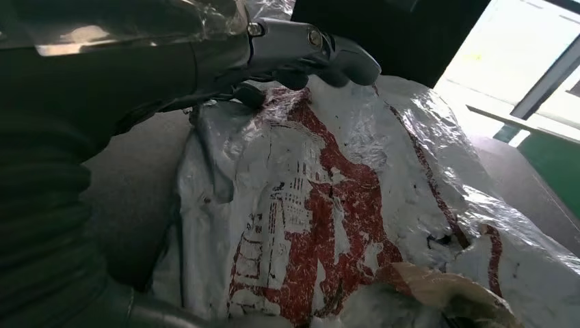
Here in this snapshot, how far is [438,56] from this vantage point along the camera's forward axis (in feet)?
0.77

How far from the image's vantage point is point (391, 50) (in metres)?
0.24

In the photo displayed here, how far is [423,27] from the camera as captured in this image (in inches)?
8.84

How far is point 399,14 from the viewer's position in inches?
8.81

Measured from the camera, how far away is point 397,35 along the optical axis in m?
0.23

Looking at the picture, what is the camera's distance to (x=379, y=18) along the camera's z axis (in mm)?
229

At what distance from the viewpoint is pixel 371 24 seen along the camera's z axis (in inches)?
9.15

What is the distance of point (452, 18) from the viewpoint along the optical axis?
21.7 centimetres
